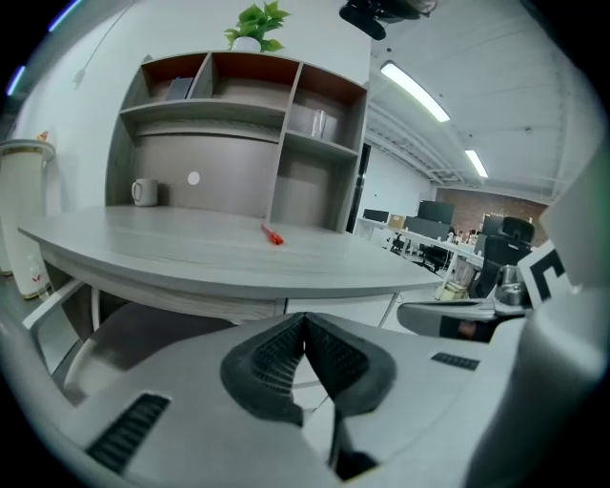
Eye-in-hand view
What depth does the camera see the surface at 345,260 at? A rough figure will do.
It's about 8 in away.
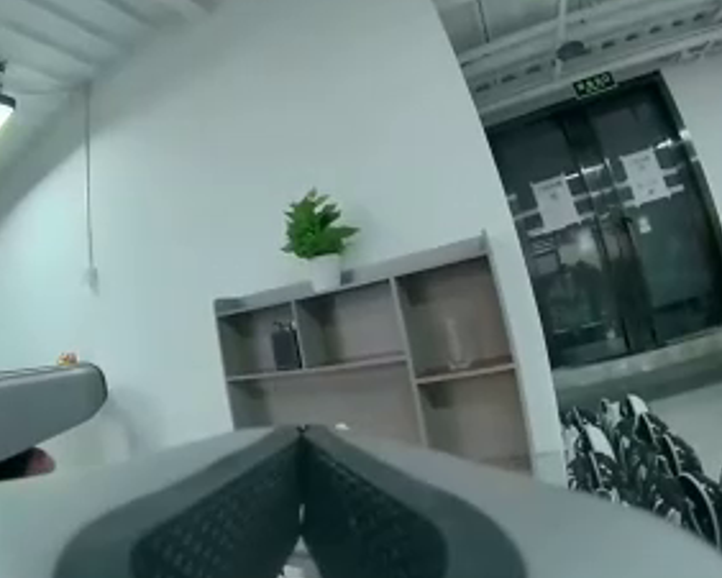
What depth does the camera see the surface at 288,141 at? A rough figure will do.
It's about 49 in away.
